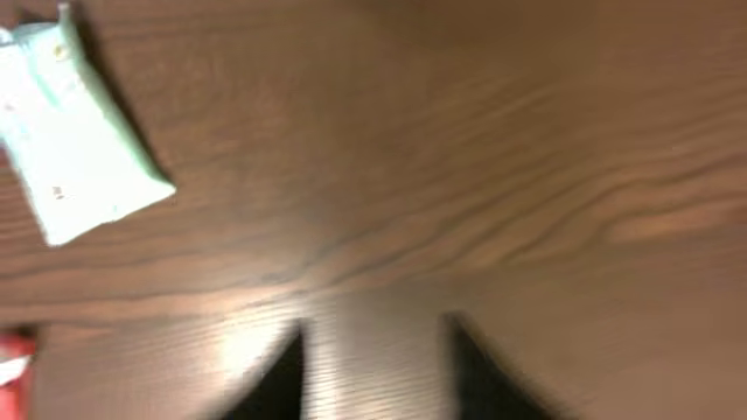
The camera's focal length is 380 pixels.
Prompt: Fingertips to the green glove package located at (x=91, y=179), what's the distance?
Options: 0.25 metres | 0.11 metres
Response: 0.25 metres

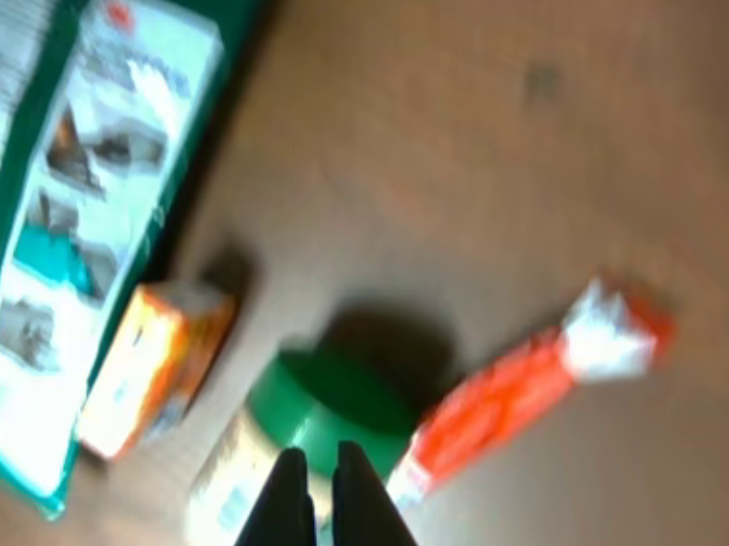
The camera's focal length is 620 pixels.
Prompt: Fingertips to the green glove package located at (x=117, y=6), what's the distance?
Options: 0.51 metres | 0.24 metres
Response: 0.24 metres

